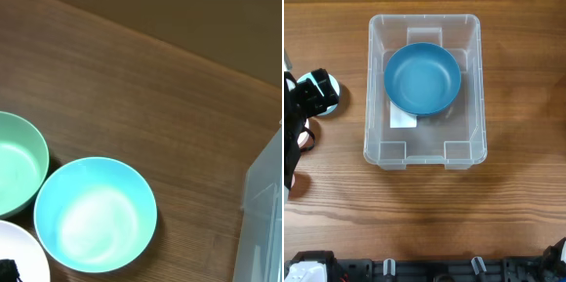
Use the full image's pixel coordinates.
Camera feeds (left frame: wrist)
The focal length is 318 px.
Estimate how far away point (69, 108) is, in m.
0.421
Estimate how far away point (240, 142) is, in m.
0.463
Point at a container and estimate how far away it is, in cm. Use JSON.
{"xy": [269, 182], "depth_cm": 32.5}
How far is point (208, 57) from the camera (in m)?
0.522
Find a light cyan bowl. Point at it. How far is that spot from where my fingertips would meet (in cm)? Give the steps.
Where the fingertips would meet: at (169, 276), depth: about 9.5 cm
Light cyan bowl: at (97, 214), depth: about 36.1 cm
Forward = object depth - fingertip depth = 36.1 - 9.5 = 26.6 cm
Right of the fingertips: about -8.5 cm
Down from the fingertips: about 2.3 cm
Distance = sqrt(forward^2 + right^2 + down^2) = sqrt(26.6^2 + (-8.5)^2 + 2.3^2) = 28.0 cm
